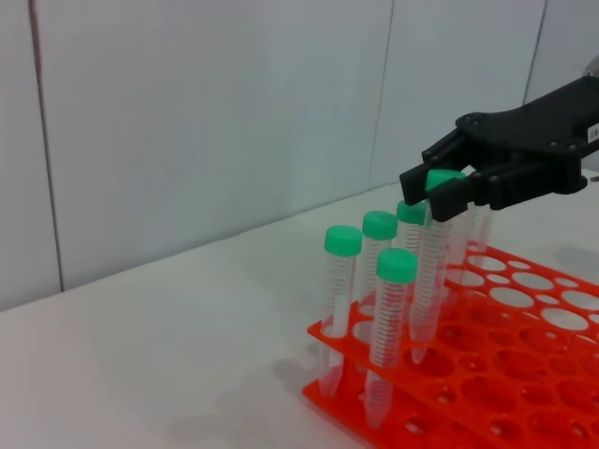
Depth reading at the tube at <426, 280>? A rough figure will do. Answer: 34 centimetres
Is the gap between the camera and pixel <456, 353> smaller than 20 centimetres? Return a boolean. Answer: false
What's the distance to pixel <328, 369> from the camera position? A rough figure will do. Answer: 35 centimetres
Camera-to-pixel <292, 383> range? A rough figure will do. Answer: 38 centimetres
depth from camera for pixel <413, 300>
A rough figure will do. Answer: 35 centimetres
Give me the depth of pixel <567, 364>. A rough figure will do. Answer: 33 centimetres
